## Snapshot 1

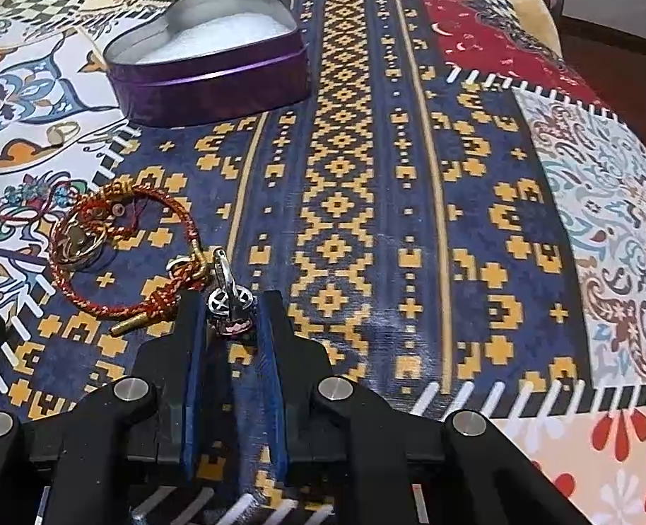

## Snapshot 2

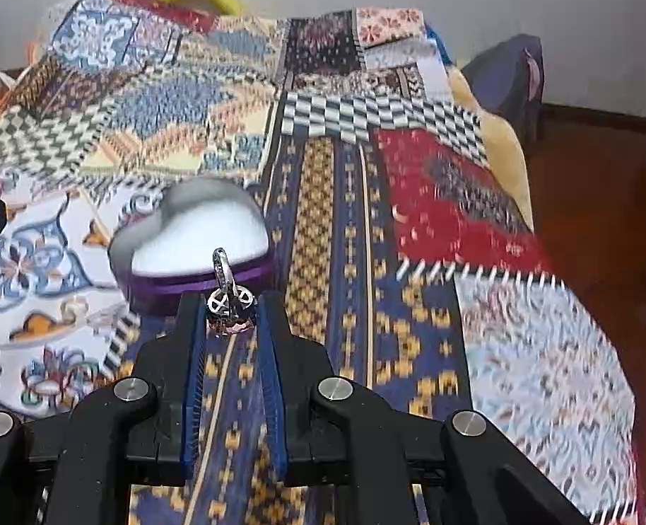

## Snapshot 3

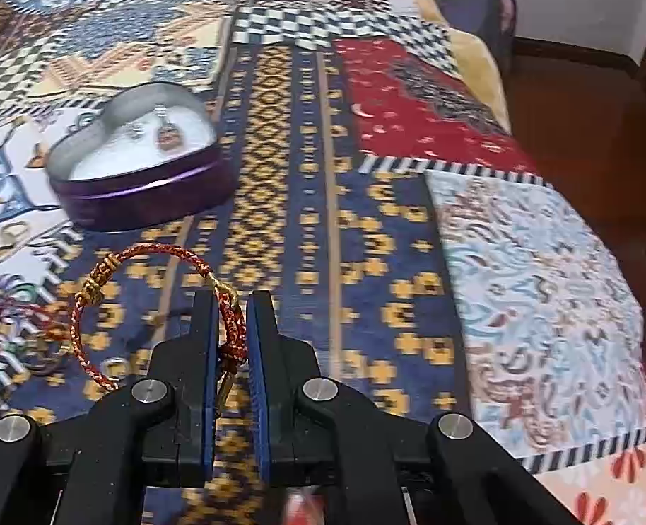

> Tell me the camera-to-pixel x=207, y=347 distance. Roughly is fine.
Roughly 10 cm from the viewpoint.
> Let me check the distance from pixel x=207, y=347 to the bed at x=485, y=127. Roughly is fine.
About 26 cm apart.
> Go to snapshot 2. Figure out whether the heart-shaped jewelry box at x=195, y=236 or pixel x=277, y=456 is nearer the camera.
Closer: pixel x=277, y=456
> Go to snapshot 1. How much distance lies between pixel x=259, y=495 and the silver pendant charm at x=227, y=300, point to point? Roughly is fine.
Looks like 6 cm.
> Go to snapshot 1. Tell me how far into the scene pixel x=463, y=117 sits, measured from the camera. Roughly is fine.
Depth: 18 cm.
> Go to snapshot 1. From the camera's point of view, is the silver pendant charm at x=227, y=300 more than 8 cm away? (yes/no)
yes
